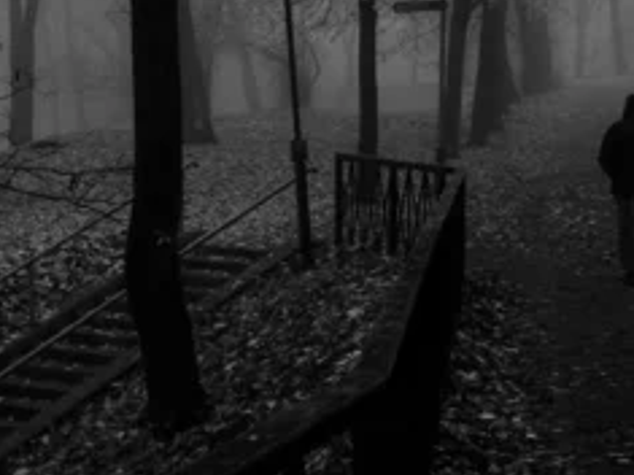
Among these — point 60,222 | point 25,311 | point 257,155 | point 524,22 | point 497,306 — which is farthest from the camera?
point 524,22

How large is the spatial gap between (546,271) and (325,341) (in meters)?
4.25

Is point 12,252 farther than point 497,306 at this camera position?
Yes

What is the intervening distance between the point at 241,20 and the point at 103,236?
89.4 feet

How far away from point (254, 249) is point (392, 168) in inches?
133

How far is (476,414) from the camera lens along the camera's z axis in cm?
912

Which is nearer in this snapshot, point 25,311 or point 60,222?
point 25,311

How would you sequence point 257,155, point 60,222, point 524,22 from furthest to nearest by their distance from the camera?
point 524,22, point 257,155, point 60,222

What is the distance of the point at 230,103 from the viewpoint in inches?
3076

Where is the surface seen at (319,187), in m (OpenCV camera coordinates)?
(0.06, -0.93, 23.65)

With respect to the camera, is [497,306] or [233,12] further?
[233,12]

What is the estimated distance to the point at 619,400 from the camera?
948 cm

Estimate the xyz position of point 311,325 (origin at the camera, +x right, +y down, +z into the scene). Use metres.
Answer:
(-0.04, 0.89, 13.21)

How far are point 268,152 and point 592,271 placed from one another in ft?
46.5

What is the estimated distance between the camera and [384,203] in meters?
15.9

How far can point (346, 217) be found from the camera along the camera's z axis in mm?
18532

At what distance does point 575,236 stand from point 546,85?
111 feet

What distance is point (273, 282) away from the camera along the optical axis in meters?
16.2

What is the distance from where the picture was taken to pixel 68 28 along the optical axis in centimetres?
5927

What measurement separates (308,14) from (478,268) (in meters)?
14.0

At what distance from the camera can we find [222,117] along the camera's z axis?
38.8m

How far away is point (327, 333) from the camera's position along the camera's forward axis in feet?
41.2

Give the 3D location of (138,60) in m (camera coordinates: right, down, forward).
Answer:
(-1.45, -1.46, 10.68)
